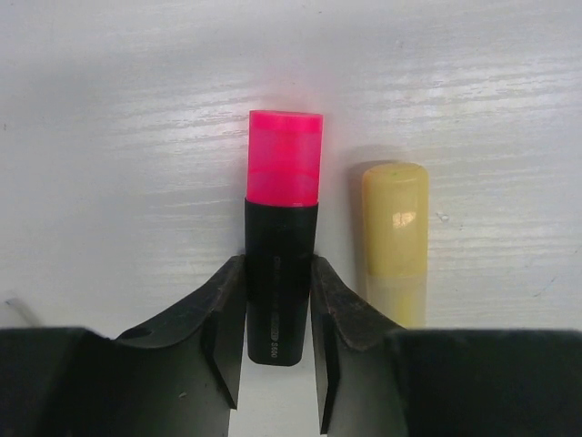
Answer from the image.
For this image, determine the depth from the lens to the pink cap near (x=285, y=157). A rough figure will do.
It's 120 mm away.
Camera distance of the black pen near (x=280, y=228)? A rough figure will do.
Approximately 128 mm.
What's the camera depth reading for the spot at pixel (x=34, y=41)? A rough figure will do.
It's 125 mm away.
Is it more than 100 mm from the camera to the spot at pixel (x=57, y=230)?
Yes.
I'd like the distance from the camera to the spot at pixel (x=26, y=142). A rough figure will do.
136 mm or so.
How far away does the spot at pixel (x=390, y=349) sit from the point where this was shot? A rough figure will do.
33 mm from the camera.
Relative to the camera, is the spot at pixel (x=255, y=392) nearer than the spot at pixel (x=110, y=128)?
No.
